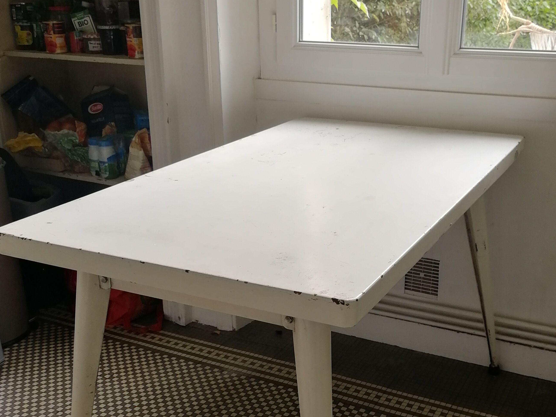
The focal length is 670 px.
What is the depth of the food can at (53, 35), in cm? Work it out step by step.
Endpoints: (52, 20), (57, 54)
Real span ≈ 12.4 cm
Span in pixels = √((57 − 52)² + (54 − 20)²) = 34 px
Depth = focal length × real span ÷ span in pixels = 670 × 12.4 ÷ 34 = 244.4 cm
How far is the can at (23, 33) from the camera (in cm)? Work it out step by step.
Endpoints: (22, 20), (25, 49)
Real span ≈ 11.2 cm
Span in pixels = √((25 − 22)² + (49 − 20)²) = 29 px
Depth = focal length × real span ÷ span in pixels = 670 × 11.2 ÷ 29 = 258.8 cm
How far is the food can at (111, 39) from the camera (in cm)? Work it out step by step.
Endpoints: (112, 24), (112, 55)
Real span ≈ 10.9 cm
Span in pixels = 55 − 24 = 31 px
Depth = focal length × real span ÷ span in pixels = 670 × 10.9 ÷ 31 = 235.6 cm
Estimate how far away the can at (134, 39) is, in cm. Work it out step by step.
Endpoints: (132, 21), (136, 58)
Real span ≈ 12.9 cm
Span in pixels = √((136 − 132)² + (58 − 21)²) = 37 px
Depth = focal length × real span ÷ span in pixels = 670 × 12.9 ÷ 37 = 233.6 cm
